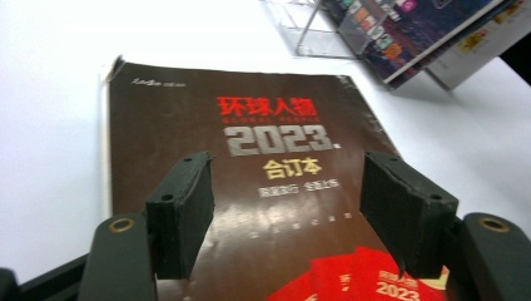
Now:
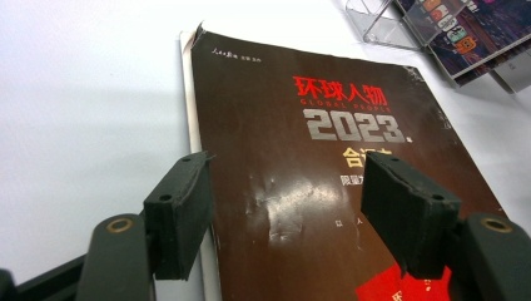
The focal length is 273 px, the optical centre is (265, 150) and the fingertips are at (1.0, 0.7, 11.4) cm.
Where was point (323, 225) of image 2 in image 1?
[238, 237]
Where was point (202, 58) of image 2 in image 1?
[121, 89]
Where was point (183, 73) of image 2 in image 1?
[100, 105]
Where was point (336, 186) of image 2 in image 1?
[254, 198]
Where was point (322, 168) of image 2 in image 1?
[241, 183]
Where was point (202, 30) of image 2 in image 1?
[122, 62]
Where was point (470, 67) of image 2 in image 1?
[399, 71]
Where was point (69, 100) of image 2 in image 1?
out of view
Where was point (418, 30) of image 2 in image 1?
[352, 40]
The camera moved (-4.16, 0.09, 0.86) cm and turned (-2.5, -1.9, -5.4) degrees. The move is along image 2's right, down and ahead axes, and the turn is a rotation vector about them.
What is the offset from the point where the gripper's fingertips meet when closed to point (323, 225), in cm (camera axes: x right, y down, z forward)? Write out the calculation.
Match in image 1: (238, 237)
Lens distortion: small
With the camera's turn undone = (238, 237) rotated by (2.5, 1.9, 5.4) degrees = (240, 221)
Shift in x = 240 - 323 = -83 px
Pixels from centre = 240 - 265 = -25 px
Depth = (focal length * move right - pixels from centre * move ahead) / shift = (273 * (-4.16) - (-25) * 0.86) / (-83) = (-1135.68 - (-21.5)) / (-83) = -1114.18 / (-83) = 13.4 cm
Right of the camera = (x - centre x) * depth / focal length = (323 - 265) * 13.4 / 273 = 2.8 cm
Down from the camera = (y - centre y) * depth / focal length = (225 - 150) * 13.4 / 273 = 3.7 cm
From the fingertips = (right, down, depth) - fingertips = (2.8, 3.7, 13.4) - (1.0, 0.7, 11.4) = (1.8, 3.0, 2.0) cm
Between the fingers? no
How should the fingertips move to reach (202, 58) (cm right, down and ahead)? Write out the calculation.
Match in image 1: (121, 89)
Lens distortion: small
With the camera's turn undone = (121, 89) rotated by (2.5, 1.9, 5.4) degrees = (138, 65)
Shift in x = 138 - 202 = -64 px
Pixels from centre = 138 - 265 = -127 px
Depth = (focal length * move right - pixels from centre * move ahead) / shift = (273 * (-4.16) - (-127) * 0.86) / (-64) = (-1135.68 - (-109.22)) / (-64) = -1026.46 / (-64) = 16.0 cm
Right of the camera = (x - centre x) * depth / focal length = (202 - 265) * 16.0 / 273 = -3.7 cm
Down from the camera = (y - centre y) * depth / focal length = (58 - 150) * 16.0 / 273 = -5.4 cm
From the fingertips = (right, down, depth) - fingertips = (-3.7, -5.4, 16.0) - (1.0, 0.7, 11.4) = (-4.7, -6.1, 4.6) cm
Between the fingers? no
